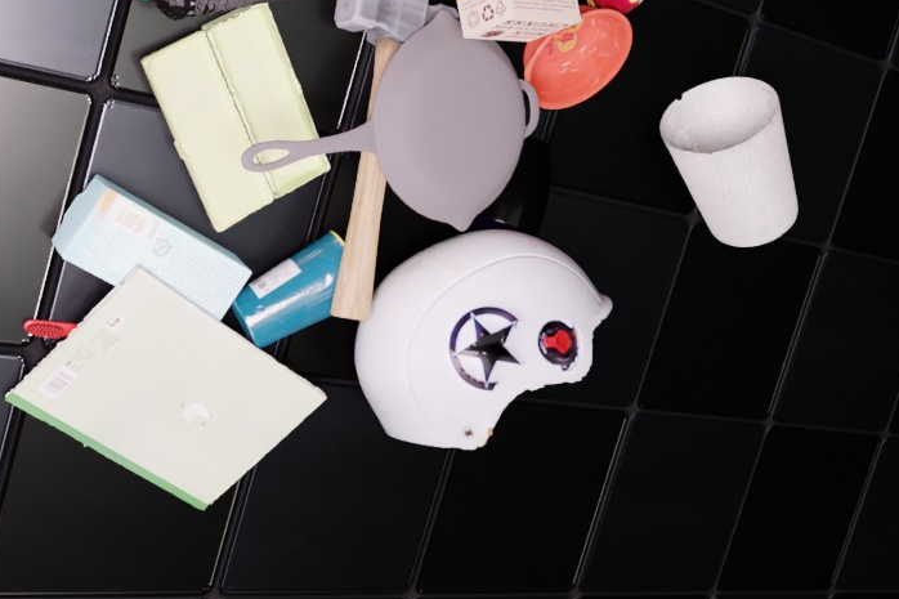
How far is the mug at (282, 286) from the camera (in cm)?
116.4
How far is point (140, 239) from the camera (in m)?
1.067
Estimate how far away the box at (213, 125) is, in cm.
111.5
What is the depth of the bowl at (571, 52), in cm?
124.8
